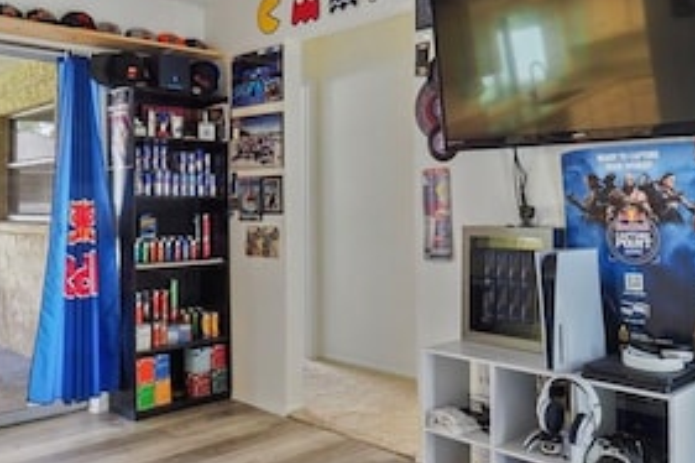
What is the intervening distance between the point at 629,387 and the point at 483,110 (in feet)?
3.84

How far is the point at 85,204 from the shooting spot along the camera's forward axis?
410 cm

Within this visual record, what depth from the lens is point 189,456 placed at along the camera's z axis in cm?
362

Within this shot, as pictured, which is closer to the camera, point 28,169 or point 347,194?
point 28,169

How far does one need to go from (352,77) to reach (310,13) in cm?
147

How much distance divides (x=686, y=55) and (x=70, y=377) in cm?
350

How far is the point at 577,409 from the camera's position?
8.57ft

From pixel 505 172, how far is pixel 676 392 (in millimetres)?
1123

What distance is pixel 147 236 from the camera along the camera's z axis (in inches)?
169

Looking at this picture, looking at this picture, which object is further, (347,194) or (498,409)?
(347,194)

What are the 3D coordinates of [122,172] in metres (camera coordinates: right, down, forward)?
(-1.36, -0.37, 4.15)

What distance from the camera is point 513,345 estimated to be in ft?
9.23

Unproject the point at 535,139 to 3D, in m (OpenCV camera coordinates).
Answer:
(0.72, -0.36, 2.73)

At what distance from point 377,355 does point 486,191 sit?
2.54 metres

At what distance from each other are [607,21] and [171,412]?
10.8ft

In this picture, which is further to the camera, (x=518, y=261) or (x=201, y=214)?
(x=201, y=214)

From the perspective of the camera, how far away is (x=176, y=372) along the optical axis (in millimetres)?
4482

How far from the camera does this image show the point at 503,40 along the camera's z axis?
8.97 ft

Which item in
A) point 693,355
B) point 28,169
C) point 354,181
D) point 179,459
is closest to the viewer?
point 693,355

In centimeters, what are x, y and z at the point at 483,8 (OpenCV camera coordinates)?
(54, -90, 276)

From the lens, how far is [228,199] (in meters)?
4.62

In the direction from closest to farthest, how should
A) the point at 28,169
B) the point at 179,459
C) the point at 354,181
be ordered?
the point at 179,459
the point at 28,169
the point at 354,181

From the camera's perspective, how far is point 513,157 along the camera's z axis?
10.0 feet
